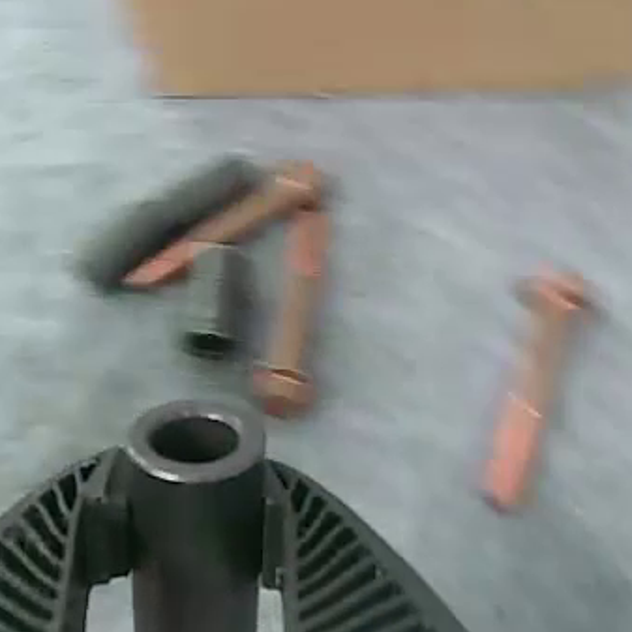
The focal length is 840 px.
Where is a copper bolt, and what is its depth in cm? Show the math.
Location: (295, 188)
Edge pixels: (125, 278), (319, 174)
Apparent span = √((319 - 125)² + (278 - 174)²) = 220 px
Real span ≈ 7.4 cm
Distance from the camera = focal length × real span / apparent span = 840 × 7.4 / 220 = 28.3 cm
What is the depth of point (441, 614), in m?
0.095
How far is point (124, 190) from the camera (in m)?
0.314
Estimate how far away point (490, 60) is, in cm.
29.9
